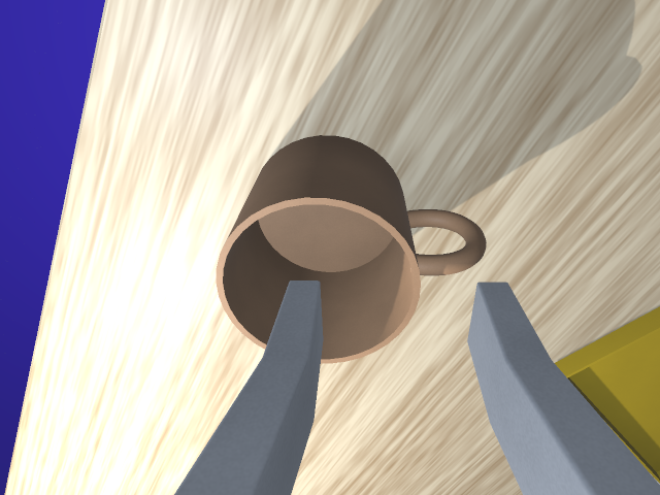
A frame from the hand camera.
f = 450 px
**How far does the mug located at <334, 246> lie from the point of view of this shot? (Unit: cm) Number only.**
28.2

**quick check: the spot at <88, 166> or the spot at <86, 77> closer to cam?**
spot at <88, 166>

**Give me the range from the camera to the spot at <205, 46>. (Unit: cm) Number only.**
23.0

**From the camera, how far is the spot at <45, 432>? (Unit: cm) Number only.**
39.7

**What is the distance between the camera and the spot at <372, 178>? (Unit: cm) Number only.**
21.4

**how far is the mug located at <334, 246> from the spot at <205, 46> in real life
(Unit: cm) Number only.**
13.0

